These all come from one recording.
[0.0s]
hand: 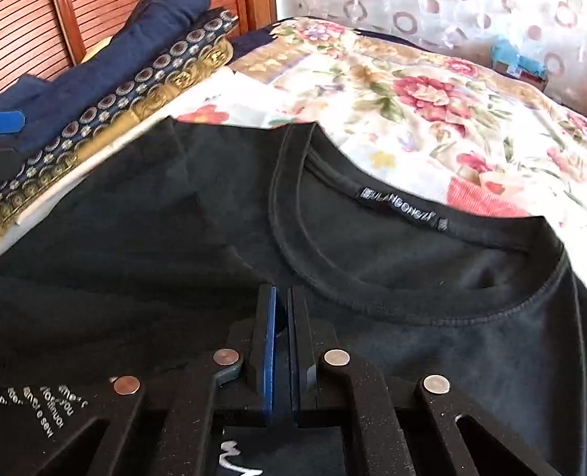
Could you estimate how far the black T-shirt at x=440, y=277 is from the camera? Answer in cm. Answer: 14.4 centimeters
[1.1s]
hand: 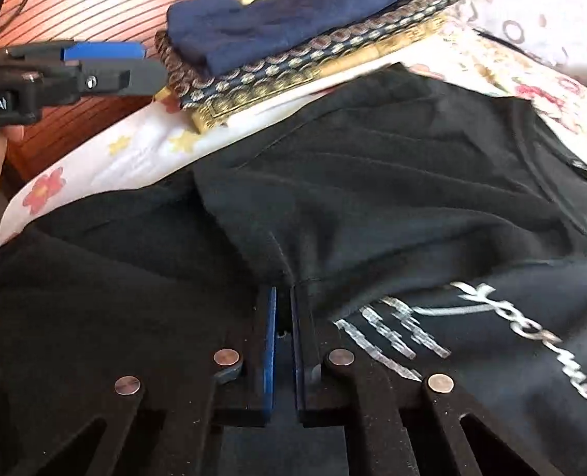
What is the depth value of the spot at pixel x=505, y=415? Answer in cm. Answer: 8.8 centimeters
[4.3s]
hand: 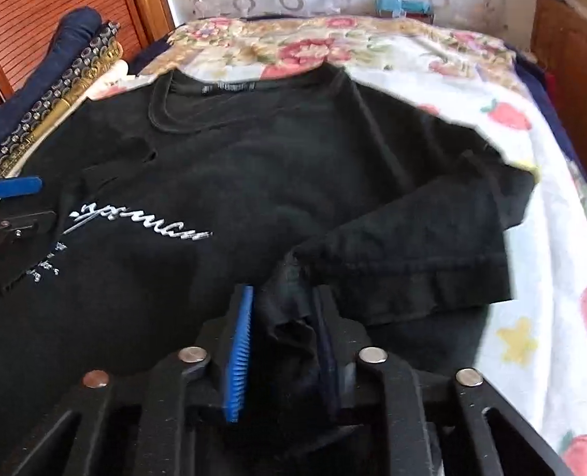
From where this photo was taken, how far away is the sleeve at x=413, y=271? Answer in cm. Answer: 13.4 centimeters
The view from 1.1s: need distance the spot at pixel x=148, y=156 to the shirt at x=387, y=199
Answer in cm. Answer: 18.3 centimeters
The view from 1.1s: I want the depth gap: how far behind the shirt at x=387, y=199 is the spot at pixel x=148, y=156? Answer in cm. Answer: 7.2 centimeters
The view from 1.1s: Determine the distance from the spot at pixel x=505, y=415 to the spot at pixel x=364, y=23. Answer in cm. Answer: 26.1 centimeters
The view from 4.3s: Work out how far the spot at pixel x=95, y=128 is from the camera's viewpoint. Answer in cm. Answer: 30.1 centimeters
